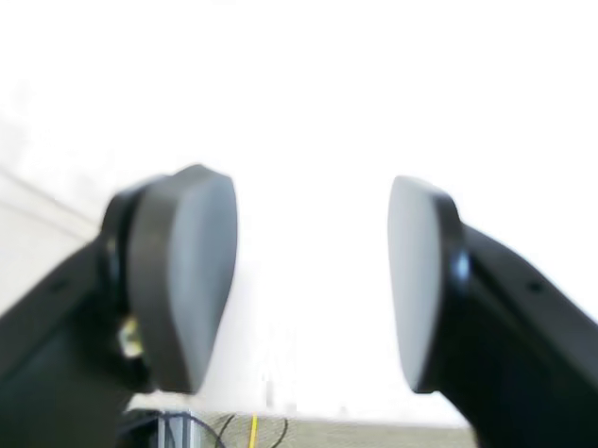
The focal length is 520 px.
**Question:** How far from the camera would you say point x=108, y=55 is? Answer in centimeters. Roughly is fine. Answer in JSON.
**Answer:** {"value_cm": 19}

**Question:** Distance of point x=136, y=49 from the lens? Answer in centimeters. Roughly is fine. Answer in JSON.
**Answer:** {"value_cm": 19}

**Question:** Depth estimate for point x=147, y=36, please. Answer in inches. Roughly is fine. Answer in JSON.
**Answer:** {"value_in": 7}

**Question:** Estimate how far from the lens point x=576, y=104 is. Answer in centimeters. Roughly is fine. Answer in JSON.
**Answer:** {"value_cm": 18}

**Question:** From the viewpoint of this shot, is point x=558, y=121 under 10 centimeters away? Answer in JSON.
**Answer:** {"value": false}

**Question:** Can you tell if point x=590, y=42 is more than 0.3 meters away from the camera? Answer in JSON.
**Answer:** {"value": false}

